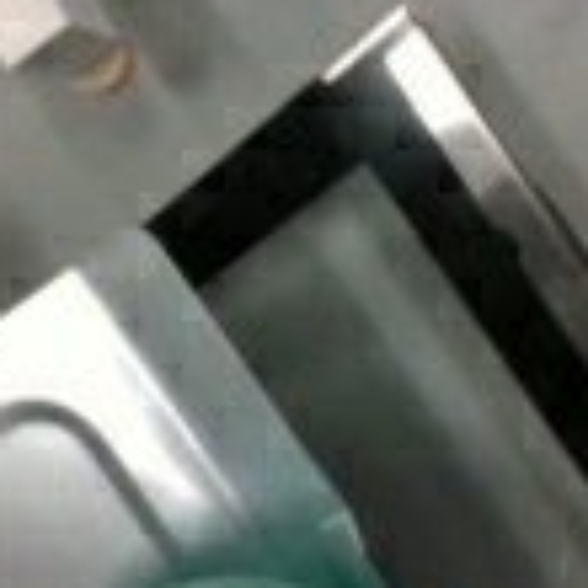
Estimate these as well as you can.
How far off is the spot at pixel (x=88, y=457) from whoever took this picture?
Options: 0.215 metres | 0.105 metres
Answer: 0.215 metres
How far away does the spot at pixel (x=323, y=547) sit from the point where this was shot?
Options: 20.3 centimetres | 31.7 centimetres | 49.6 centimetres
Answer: 20.3 centimetres
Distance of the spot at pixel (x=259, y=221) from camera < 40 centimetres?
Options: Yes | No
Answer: Yes
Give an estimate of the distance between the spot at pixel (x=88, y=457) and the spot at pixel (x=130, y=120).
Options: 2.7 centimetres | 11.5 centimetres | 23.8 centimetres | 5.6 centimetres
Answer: 11.5 centimetres
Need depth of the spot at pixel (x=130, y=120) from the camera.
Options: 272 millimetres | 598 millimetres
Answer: 272 millimetres
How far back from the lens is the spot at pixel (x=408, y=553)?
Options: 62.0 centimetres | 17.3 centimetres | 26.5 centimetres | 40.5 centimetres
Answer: 26.5 centimetres
